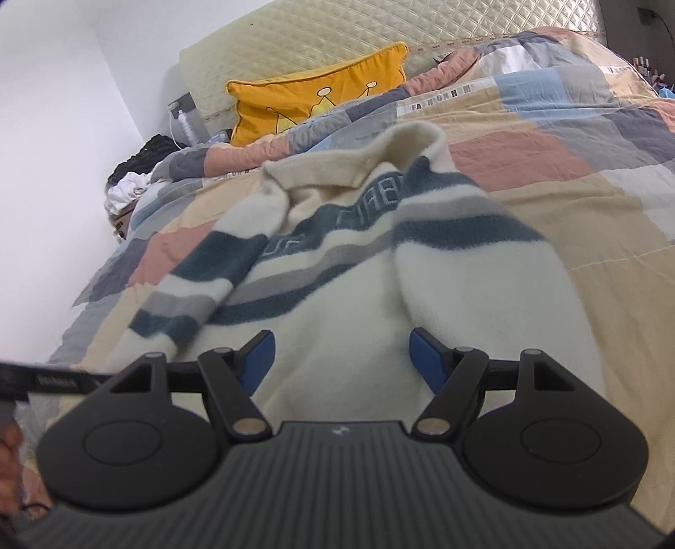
The z-distance from the camera to the surface at x=102, y=88 is 107.3cm.
The distance of the quilted headboard located at x=295, y=38 from the surface at x=452, y=18 is about 58.3cm.
A straight line from the surface at x=325, y=155 to the yellow cushion located at x=317, y=97 would be 58.5cm long.
Comparing the quilted headboard located at x=295, y=38 and the sweater located at x=337, y=295, the more distant object is the quilted headboard.
The real-world distance between the surface at x=306, y=57 and the sweater located at x=337, y=295 is approximately 109.8cm.
When the surface at x=268, y=215 and the yellow cushion located at x=317, y=97 are compared by distance to the camera, the closer is the surface at x=268, y=215.
In the real scene, the surface at x=268, y=215 and the surface at x=436, y=95 are separated by 48.1cm, point to point.
